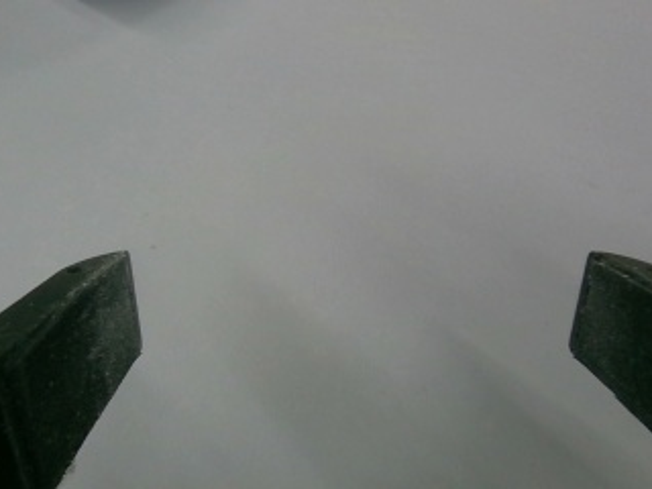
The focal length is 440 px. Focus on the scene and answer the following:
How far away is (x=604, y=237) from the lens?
13.7 centimetres

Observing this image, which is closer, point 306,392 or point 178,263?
point 306,392

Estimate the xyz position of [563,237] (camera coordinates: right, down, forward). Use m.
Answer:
(0.074, -0.002, 0.138)

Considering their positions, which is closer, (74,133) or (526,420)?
(526,420)

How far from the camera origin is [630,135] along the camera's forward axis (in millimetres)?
159

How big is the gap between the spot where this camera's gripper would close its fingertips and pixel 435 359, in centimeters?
3.4

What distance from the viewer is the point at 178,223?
0.152m

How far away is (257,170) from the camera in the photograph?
0.163 m

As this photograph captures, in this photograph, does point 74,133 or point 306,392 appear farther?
point 74,133

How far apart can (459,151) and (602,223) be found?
0.168ft

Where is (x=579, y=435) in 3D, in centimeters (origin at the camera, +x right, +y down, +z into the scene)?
(6.2, 4.6, 10.8)

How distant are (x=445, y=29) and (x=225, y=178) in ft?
0.408

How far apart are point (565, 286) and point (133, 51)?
210mm

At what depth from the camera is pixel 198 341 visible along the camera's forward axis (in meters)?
0.128

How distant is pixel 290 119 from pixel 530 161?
3.58 inches

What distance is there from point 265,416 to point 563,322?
0.279ft

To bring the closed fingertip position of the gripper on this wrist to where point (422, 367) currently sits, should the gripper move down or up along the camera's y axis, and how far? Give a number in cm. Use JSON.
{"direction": "down", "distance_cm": 2.7}

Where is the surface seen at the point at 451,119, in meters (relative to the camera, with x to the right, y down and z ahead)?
(0.048, -0.048, 0.170)

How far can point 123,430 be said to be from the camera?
0.379 ft

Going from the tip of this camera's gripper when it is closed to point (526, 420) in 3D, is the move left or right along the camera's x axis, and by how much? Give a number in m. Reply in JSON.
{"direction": "right", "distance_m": 0.043}

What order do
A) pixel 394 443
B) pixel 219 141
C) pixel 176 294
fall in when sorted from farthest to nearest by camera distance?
pixel 219 141
pixel 176 294
pixel 394 443

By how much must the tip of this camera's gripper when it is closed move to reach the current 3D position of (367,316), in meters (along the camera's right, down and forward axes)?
(0.005, 0.014, 0.016)

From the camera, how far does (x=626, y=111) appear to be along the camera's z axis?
166 millimetres

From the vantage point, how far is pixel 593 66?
18.1 centimetres

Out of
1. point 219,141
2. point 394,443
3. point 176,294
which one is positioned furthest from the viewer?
point 219,141

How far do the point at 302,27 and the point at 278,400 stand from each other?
0.174 metres

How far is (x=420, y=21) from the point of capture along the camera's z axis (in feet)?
0.680
